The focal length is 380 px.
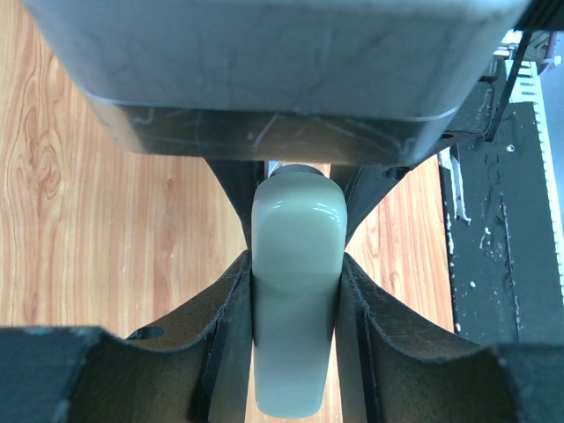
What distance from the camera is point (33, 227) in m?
0.32

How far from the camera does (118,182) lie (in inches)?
13.29

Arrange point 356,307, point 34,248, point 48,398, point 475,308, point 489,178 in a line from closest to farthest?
1. point 48,398
2. point 356,307
3. point 34,248
4. point 475,308
5. point 489,178

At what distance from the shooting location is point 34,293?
31.4cm

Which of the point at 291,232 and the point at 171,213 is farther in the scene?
the point at 171,213

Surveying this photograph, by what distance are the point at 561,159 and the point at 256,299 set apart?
423 mm

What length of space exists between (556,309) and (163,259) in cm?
38.1

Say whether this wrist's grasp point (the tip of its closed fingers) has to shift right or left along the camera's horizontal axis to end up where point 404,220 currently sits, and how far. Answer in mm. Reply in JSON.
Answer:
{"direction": "right", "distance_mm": 113}

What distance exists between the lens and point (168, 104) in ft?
0.21

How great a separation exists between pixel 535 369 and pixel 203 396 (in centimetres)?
4.6

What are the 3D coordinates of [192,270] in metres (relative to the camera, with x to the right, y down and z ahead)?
(-0.077, 0.051, 0.333)

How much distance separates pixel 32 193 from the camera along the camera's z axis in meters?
0.33

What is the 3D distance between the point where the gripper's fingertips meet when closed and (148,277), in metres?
0.22

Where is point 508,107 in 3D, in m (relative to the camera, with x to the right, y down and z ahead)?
(0.241, -0.111, 0.393)

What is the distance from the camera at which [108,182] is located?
33.6 cm

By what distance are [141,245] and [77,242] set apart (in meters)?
0.05

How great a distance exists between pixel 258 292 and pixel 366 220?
256mm

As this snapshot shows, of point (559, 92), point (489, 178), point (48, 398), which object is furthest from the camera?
point (559, 92)

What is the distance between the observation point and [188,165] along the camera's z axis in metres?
0.35

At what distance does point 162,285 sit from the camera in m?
0.33

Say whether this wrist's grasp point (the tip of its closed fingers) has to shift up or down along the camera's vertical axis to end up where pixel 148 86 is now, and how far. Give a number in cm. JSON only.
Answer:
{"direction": "up", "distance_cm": 3.9}

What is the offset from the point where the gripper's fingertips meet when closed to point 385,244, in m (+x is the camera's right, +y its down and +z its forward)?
(0.093, 0.013, 0.209)

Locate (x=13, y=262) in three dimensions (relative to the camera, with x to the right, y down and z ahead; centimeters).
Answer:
(-21.8, 4.1, 31.6)

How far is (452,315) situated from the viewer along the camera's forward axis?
354 millimetres

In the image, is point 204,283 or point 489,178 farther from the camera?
point 489,178

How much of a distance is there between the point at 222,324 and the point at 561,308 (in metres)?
0.41

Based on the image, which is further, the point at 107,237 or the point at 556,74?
the point at 556,74
